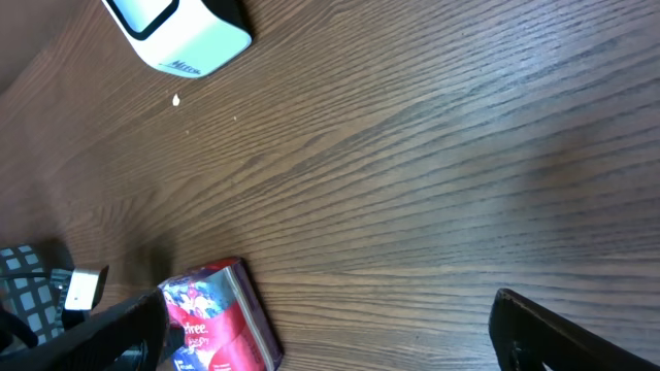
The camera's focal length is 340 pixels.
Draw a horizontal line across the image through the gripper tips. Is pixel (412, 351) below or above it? below
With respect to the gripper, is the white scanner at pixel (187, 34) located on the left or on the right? left
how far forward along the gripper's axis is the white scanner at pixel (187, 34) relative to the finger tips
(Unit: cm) ~21.2cm
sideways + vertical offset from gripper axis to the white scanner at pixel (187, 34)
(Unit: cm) left: 11.1cm, then up: 7.0cm
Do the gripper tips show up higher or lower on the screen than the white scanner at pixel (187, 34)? lower
